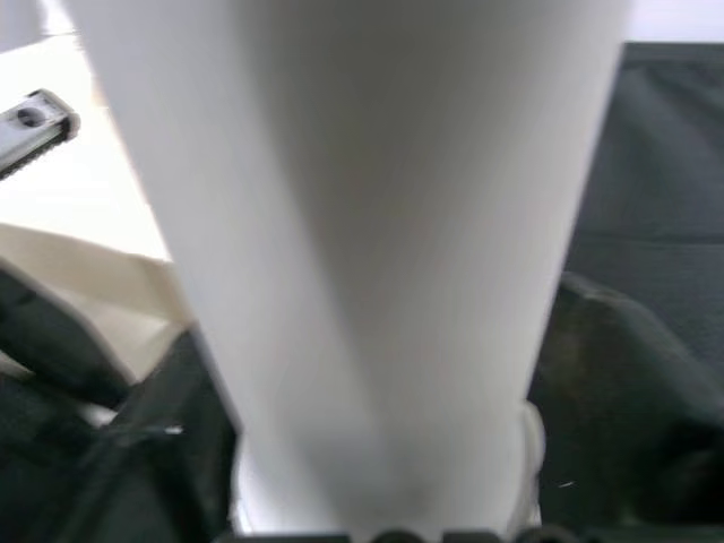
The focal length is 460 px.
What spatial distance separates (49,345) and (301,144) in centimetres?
12.8

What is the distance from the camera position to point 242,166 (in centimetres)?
5.1

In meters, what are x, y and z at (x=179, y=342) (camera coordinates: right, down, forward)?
(-0.029, 0.012, 0.072)

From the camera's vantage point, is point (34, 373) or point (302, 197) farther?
point (34, 373)

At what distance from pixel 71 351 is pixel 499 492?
13.0 centimetres

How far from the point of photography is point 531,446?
66 mm

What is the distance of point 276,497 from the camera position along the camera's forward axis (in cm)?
6.7

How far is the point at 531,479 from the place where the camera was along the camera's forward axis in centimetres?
6.9

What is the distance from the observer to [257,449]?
65 mm

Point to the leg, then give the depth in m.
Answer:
[384,226], 0.050 m

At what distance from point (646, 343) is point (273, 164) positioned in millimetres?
56

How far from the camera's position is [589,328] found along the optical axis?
68 mm

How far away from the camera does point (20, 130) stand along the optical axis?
0.396 ft

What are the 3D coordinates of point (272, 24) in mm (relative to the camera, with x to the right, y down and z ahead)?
(-8, -22, 42)

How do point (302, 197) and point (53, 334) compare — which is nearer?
point (302, 197)

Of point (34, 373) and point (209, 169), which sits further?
point (34, 373)

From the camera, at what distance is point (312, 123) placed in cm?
4.6
